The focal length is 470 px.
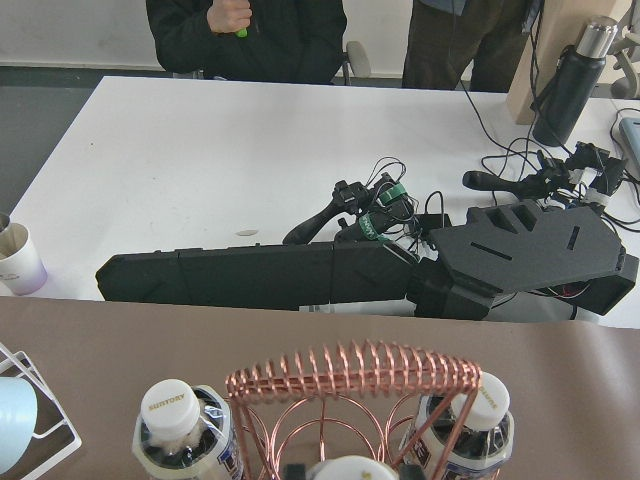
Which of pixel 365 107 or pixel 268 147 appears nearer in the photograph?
pixel 268 147

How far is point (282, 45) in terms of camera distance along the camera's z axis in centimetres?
127.9

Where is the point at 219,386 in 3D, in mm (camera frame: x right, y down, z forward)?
(-107, 153, 493)

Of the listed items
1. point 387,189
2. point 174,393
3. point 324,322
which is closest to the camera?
point 174,393

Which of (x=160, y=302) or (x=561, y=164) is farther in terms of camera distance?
(x=561, y=164)

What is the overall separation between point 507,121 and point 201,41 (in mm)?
755

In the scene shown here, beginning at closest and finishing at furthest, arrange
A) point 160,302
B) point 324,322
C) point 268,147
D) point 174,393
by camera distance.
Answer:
point 174,393, point 324,322, point 160,302, point 268,147

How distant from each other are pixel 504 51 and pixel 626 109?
39.7 cm

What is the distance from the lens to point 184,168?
88.6 cm

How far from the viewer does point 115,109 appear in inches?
39.80

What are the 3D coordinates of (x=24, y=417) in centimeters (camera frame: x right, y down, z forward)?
(-23.2, 13.7, 36.2)

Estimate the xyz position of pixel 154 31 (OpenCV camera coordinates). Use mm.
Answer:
(-439, -559, 1228)

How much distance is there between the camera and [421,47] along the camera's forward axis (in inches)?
53.07

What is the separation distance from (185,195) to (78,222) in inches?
7.13

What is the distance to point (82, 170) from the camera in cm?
87.5

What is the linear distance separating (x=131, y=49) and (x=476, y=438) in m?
2.573

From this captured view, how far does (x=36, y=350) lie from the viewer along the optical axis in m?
0.514

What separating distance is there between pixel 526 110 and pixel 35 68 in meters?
2.504

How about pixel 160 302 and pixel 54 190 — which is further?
pixel 54 190

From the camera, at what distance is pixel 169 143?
936mm

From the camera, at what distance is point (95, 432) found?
1.500 feet

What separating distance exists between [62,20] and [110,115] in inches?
66.73

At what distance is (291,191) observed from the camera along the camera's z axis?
853 mm
